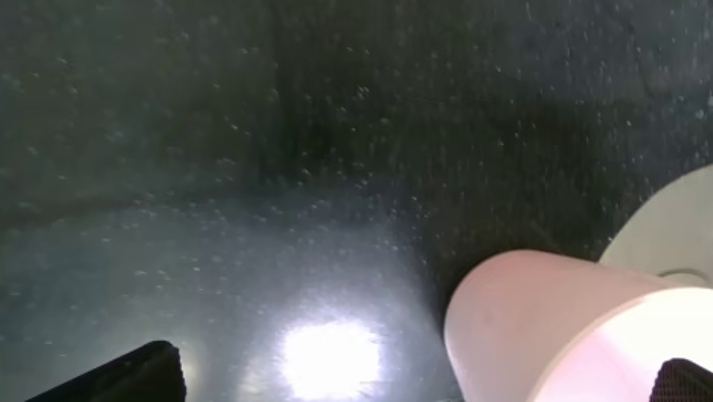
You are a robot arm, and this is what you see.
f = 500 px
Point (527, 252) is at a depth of 7 in.
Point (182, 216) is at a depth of 6 in.
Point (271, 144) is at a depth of 6 in.
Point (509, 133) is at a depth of 7 in.
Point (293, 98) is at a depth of 6 in.
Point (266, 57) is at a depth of 6 in.
